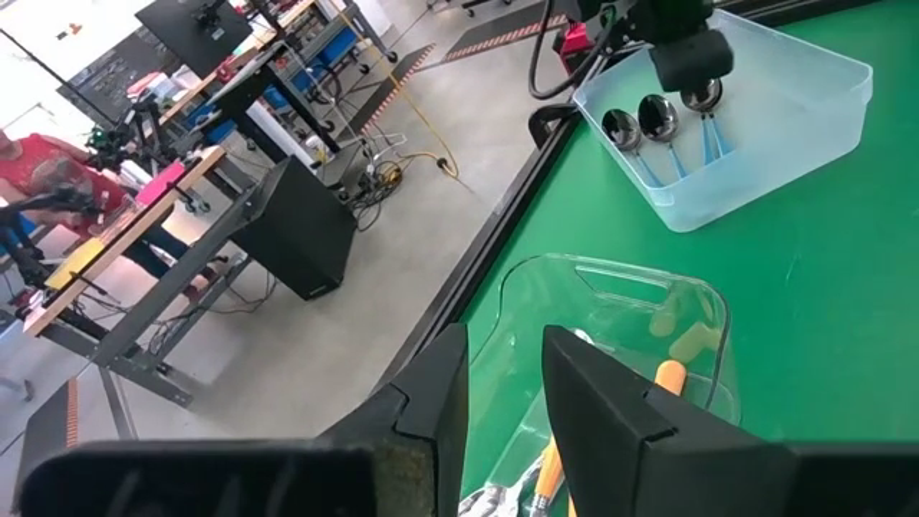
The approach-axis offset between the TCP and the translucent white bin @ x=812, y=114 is 29 cm.
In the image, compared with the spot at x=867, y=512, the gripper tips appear higher.
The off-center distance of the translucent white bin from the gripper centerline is 27 cm right.
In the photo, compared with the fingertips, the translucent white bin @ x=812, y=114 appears higher.
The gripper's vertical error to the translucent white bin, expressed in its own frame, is 4 cm up.
